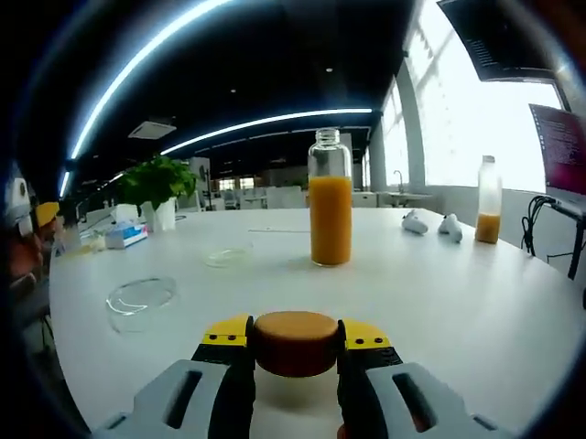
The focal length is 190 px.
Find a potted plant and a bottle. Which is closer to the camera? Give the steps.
Potted plant: at (151, 187), depth ≈ 54.0 cm
Bottle: at (330, 162), depth ≈ 26.4 cm
Depths: 26.4 < 54.0
Closer to the camera: bottle
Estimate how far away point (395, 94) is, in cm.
238.6
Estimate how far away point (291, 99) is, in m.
3.14
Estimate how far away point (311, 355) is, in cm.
7.5
